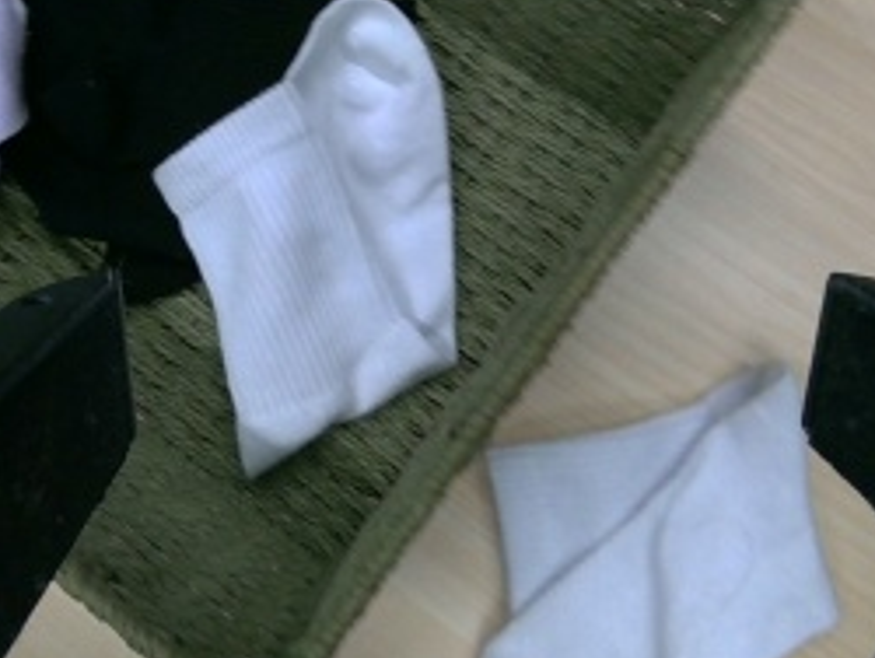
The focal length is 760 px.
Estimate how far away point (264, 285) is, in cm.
27.3
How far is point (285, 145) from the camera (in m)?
0.27
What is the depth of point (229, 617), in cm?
20.8
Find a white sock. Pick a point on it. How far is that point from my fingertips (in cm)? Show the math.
Where the fingertips would meet: at (461, 299), depth ~ 11.2 cm
White sock: at (306, 187), depth ~ 27.2 cm
Ahead = object depth - fingertip depth = 27.2 - 11.2 = 16.0 cm
Right of the fingertips ~ -4.3 cm
Down from the fingertips ~ -3.1 cm
Straight-line distance = sqrt(ahead**2 + right**2 + down**2) = sqrt(16.0**2 + (-4.3)**2 + (-3.1)**2) = 16.9 cm
